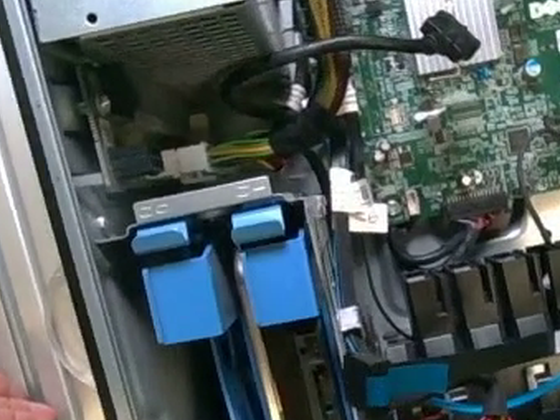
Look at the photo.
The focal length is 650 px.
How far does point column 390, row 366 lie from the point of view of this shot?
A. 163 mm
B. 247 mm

A

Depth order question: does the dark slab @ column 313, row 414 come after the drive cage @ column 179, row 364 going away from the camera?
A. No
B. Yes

A

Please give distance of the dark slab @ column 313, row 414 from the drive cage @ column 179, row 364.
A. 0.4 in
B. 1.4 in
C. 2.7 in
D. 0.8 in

C

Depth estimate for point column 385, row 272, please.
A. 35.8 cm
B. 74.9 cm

A

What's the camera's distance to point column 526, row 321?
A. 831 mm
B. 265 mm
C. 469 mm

B

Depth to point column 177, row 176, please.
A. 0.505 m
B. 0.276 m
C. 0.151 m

B

